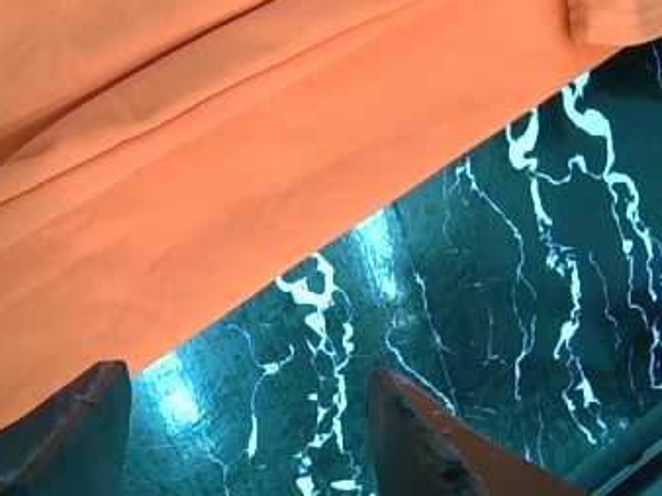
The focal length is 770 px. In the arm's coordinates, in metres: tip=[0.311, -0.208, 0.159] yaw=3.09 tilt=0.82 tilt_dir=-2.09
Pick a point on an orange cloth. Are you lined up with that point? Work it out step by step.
Orange cloth: pixel (4, 89)
Spot straight below the gripper: (80, 281)
Gap right in the picture ~ -0.024 m
Gap up in the picture ~ 0.067 m
Picture right, in the arm's axes = (cos(yaw), sin(yaw)) = (cos(3.09), sin(3.09)) = (-0.999, 0.052)
Picture up, in the arm's axes = (-sin(yaw), cos(yaw)) = (-0.052, -0.999)
Move = gap right * picture right + gap up * picture up = -0.024 * (-0.999, 0.052) + 0.067 * (-0.052, -0.999) = (0.020, -0.068) m
New position = tip + move = (0.311, -0.208) + (0.020, -0.068) = (0.331, -0.276) m
Length of the move = sqrt(0.020**2 + (-0.068)**2) = 0.071 m
Lined up (within 0.02 m)? 0.071 >= 0.02, so no
